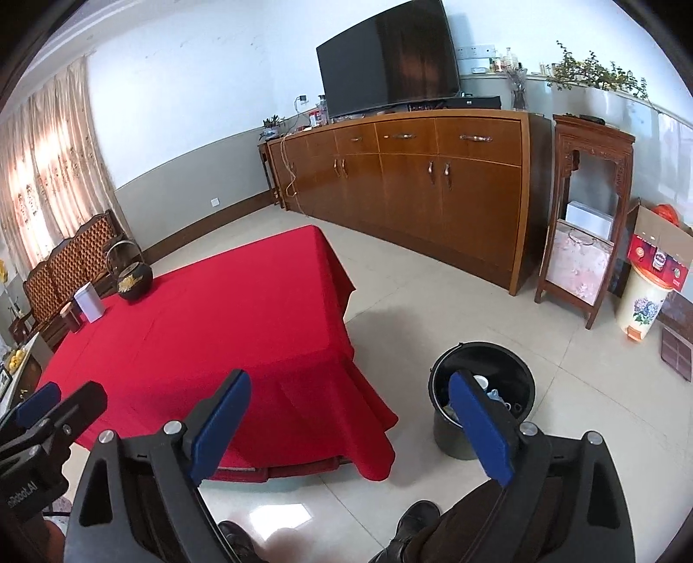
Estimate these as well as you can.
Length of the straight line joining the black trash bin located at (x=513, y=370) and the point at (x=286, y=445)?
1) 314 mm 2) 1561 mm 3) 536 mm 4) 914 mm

3)

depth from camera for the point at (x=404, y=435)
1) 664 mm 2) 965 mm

1)

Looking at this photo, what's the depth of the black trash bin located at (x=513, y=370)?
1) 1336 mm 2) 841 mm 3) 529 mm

3)

